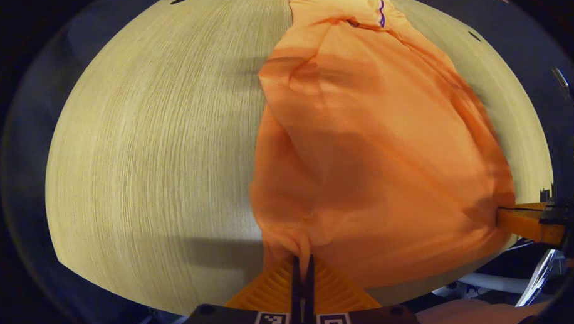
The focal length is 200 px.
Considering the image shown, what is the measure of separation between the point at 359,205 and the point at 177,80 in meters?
0.242

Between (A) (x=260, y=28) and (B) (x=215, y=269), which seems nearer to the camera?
(B) (x=215, y=269)

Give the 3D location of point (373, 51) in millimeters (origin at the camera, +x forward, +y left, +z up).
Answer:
(210, -109, 170)

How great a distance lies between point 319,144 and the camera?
16.9 cm

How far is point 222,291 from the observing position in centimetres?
14.1

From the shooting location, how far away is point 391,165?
17.0cm

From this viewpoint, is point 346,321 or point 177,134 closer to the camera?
point 346,321

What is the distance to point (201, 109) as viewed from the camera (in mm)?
180

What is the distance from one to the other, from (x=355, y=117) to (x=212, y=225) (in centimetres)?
17.1

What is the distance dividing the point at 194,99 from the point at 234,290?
0.693 feet

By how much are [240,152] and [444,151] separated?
220 mm

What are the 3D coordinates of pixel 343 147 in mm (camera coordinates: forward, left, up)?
(171, -49, 15)

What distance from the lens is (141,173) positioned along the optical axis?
16.2 cm

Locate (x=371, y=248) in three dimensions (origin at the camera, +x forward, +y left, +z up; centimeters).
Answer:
(14.9, -7.3, -8.5)

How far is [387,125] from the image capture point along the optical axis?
0.181m

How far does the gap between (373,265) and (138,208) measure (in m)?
0.232

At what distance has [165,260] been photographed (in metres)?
0.145

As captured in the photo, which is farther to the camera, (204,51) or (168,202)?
(204,51)

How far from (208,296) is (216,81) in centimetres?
24.4

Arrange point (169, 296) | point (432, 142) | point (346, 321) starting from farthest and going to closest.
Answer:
point (432, 142), point (169, 296), point (346, 321)

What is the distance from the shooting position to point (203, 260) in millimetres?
148

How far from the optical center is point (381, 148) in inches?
6.84

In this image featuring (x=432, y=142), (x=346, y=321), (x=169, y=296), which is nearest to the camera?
(x=346, y=321)
